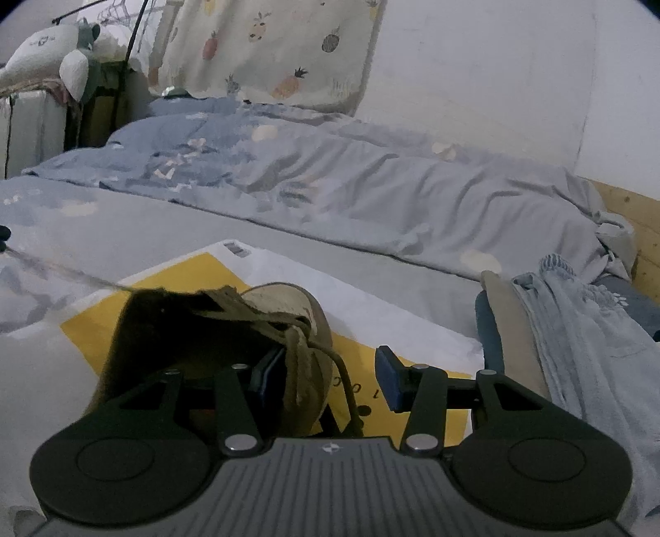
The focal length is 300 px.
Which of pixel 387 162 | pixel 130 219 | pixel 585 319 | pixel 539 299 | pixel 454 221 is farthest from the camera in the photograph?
pixel 387 162

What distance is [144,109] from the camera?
117.4 cm

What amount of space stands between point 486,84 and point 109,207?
1402mm

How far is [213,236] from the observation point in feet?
1.51

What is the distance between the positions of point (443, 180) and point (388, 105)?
0.58 meters

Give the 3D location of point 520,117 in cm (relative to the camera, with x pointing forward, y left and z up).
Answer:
(102.8, -83.3, 71.1)

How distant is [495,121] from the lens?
106.1 centimetres

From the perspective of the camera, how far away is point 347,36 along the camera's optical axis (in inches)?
39.79

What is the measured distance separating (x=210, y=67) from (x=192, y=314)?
1.49 metres

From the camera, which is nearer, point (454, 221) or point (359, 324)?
point (359, 324)

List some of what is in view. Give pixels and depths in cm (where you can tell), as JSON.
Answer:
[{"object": "fruit-print pillow", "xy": [268, 54], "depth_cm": 107.9}, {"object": "brown suede shoe", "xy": [231, 331]}, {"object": "rumpled quilt", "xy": [330, 182], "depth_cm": 74.5}, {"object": "wooden bed board", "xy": [635, 223]}]

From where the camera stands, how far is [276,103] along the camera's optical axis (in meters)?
1.16

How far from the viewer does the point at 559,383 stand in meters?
0.21

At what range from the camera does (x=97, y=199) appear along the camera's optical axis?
1.606 ft

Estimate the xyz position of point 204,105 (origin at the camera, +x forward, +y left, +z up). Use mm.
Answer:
(1112, 550, 759)

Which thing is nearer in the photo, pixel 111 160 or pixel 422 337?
pixel 422 337

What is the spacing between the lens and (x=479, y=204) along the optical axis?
2.336ft

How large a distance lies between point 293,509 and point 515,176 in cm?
106.0
